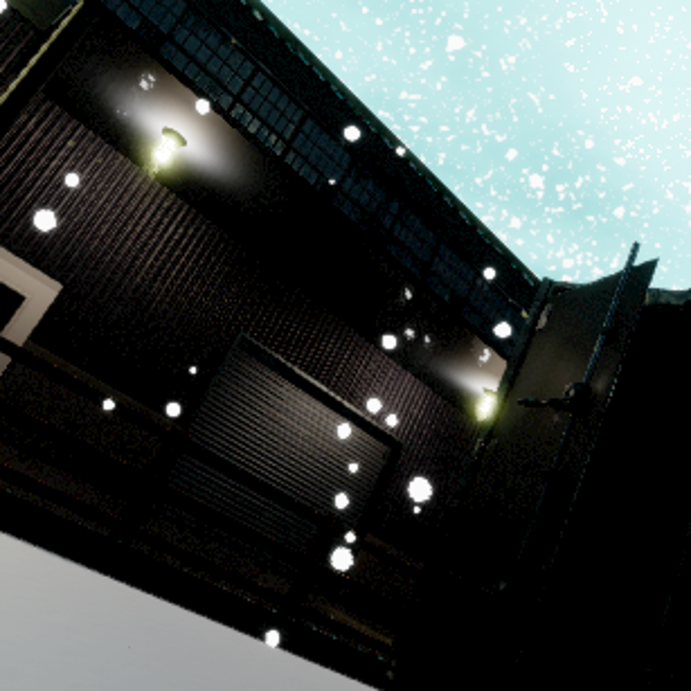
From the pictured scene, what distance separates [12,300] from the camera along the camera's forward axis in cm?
1153

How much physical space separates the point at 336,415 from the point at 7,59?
31.6 ft

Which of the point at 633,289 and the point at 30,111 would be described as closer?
the point at 633,289

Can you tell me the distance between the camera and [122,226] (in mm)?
12268

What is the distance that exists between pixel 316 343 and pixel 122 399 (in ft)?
13.4

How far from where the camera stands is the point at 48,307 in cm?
1185

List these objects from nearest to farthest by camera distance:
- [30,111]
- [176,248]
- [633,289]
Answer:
[633,289] → [30,111] → [176,248]

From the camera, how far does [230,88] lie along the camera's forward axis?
1111 centimetres

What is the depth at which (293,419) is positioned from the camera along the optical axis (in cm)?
1527

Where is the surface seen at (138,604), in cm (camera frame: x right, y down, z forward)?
(-192, 228, 721)

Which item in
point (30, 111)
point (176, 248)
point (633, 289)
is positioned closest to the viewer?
point (633, 289)

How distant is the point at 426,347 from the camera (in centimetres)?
1408

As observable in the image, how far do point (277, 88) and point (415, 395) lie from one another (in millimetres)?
7941

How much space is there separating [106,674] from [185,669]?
3.92ft

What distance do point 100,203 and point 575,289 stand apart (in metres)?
9.31

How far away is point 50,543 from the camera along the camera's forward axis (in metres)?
8.37

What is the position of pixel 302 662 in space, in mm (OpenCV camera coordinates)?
(-487, 3418, 8907)

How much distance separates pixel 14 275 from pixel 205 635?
6.81m

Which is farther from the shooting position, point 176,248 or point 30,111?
point 176,248

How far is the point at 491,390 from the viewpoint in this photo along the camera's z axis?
1466cm

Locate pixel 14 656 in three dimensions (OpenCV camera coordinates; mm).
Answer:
(-1826, 1637, 4344)
